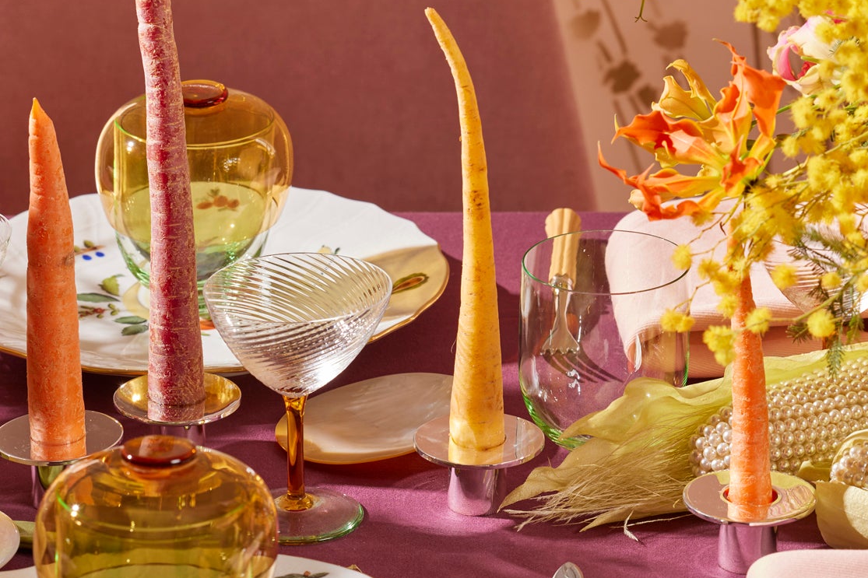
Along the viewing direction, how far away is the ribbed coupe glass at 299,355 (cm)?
Roughly 100.3 centimeters.

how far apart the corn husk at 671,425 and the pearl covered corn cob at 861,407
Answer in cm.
They're about 8.6 centimeters apart.

